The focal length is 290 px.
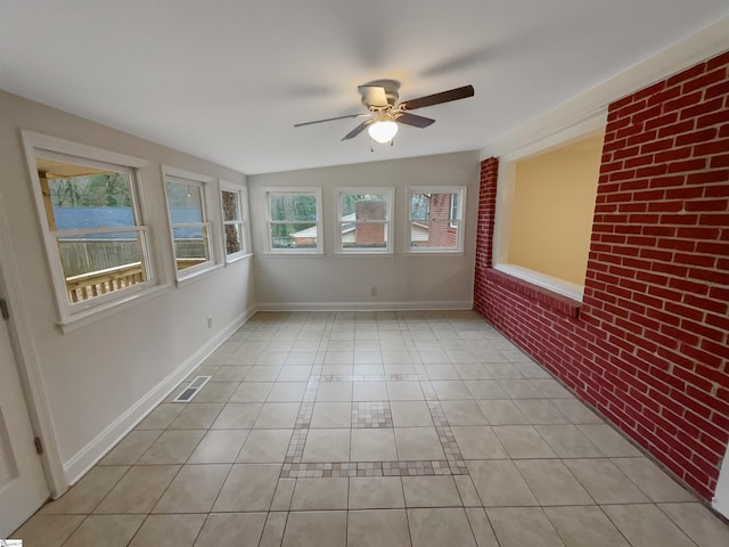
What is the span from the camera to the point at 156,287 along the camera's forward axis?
2.50 m

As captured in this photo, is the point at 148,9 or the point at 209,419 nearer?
the point at 148,9

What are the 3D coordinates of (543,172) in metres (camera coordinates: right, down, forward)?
(2.57, -1.44, 4.22)

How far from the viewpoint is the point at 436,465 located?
5.94 ft

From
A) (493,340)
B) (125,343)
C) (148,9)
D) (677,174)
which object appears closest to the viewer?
(148,9)

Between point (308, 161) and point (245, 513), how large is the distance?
11.9 ft

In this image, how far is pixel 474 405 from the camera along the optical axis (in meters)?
2.38

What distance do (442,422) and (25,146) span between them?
2.97 meters

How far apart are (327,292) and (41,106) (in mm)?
3598

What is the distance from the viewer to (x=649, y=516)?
149 cm

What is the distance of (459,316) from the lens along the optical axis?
4457 mm

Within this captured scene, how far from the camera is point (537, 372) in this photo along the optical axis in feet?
9.37

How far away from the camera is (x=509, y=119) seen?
2.90m

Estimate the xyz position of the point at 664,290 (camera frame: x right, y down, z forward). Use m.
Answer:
(1.77, 0.10, 1.74)

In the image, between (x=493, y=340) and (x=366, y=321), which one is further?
(x=366, y=321)

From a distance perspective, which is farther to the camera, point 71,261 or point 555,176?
point 555,176

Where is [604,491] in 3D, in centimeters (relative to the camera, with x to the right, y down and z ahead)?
(132, 120, 163)

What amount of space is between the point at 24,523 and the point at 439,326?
3.81 metres

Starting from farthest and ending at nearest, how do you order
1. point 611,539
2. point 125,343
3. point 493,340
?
point 493,340 → point 125,343 → point 611,539

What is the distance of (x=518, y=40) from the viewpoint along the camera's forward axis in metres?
1.49

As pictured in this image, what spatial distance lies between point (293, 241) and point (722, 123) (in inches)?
173

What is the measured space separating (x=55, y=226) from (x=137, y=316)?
81cm

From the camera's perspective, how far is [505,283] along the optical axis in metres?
3.60
